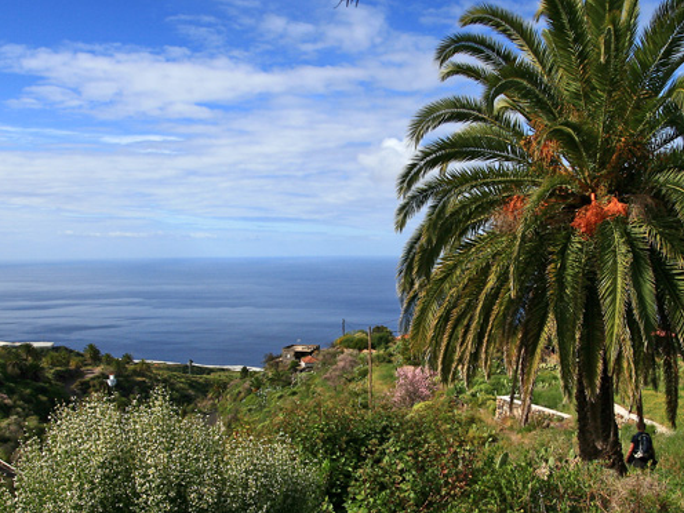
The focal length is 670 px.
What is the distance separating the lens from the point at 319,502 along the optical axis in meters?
5.73

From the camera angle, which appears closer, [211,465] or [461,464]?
[211,465]

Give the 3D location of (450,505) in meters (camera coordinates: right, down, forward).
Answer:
(1.22, 2.78, 7.22)

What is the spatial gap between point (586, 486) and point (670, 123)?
536 centimetres

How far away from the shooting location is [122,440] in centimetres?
454

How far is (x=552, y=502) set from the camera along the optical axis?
702cm

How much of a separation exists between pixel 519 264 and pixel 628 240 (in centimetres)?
145

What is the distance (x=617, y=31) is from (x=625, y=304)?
387cm

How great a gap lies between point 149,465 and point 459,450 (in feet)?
14.8

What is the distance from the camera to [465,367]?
1043cm

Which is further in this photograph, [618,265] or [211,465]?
[618,265]

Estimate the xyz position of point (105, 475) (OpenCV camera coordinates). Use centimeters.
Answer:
(-153, 143, 432)

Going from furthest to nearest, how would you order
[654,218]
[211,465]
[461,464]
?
[654,218] → [461,464] → [211,465]

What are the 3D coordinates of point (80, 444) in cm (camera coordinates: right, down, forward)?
(-175, 128, 449)

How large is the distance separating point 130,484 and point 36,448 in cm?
113

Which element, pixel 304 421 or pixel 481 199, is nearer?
pixel 304 421

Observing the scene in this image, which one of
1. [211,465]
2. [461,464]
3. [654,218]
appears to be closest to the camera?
[211,465]

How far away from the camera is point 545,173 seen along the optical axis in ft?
32.9

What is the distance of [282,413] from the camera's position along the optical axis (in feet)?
31.5

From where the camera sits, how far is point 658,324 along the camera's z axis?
9581 millimetres

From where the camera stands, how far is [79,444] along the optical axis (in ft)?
14.8

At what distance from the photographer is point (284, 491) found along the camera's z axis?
186 inches

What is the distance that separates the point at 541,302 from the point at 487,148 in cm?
262
